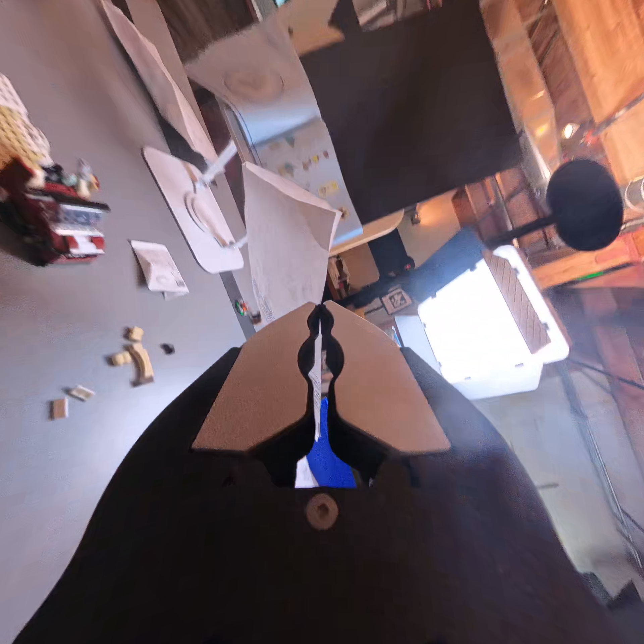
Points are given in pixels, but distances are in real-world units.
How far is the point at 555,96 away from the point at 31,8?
15.101ft

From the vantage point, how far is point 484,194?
4891 millimetres

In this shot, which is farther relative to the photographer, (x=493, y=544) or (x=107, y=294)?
(x=107, y=294)

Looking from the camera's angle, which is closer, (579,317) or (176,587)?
(176,587)

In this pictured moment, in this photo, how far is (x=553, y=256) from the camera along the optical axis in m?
2.93

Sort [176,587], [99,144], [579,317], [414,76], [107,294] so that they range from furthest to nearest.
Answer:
[579,317] > [414,76] > [99,144] > [107,294] > [176,587]

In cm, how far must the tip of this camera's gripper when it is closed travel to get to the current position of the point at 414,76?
52.7

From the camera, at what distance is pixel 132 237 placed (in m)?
0.37

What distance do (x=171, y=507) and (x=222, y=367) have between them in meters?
0.04

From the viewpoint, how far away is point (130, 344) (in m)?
0.31

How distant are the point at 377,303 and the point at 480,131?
2.83 meters

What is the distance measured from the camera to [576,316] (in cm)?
343.8

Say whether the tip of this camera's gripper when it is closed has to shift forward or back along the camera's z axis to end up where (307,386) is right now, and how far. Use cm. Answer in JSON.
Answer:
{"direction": "back", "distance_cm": 6.4}

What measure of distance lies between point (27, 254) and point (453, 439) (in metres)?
0.37

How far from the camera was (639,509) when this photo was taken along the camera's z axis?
3.65 metres

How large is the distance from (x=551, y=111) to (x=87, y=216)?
369.6 centimetres

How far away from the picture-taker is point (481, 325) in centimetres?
54.0

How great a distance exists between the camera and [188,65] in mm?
400

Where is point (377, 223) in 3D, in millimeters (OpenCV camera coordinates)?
(97, -171, 470)

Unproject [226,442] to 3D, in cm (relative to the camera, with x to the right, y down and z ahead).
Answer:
(-2.3, 2.9, 6.5)

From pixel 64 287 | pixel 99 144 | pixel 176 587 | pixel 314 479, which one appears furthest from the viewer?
pixel 314 479

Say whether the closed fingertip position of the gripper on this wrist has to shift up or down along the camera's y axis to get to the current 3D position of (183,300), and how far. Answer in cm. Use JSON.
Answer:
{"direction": "up", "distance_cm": 2.5}

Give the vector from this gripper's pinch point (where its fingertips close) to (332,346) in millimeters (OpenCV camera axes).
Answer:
(4, 17, -45)

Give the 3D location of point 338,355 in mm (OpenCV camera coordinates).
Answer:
(6, 12, 95)

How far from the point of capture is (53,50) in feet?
1.16

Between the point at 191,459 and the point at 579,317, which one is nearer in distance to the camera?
the point at 191,459

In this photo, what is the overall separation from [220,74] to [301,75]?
120mm
